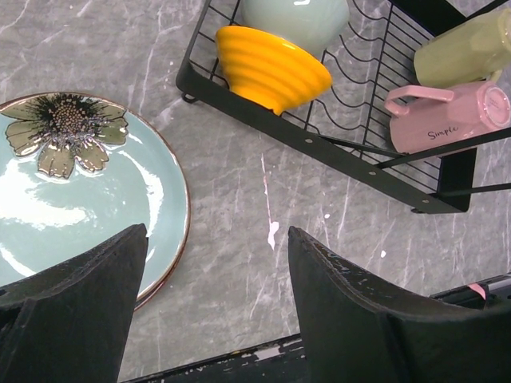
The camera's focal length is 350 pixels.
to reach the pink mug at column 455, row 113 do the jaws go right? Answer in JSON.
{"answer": true}
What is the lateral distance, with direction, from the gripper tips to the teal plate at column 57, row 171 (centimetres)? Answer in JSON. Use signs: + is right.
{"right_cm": -14.9}
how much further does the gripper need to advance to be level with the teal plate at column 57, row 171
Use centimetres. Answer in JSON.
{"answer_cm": 12.7}
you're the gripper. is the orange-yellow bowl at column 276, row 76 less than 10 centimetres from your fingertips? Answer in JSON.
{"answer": false}
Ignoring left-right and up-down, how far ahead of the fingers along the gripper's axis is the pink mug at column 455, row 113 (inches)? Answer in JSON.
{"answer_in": 9.5}
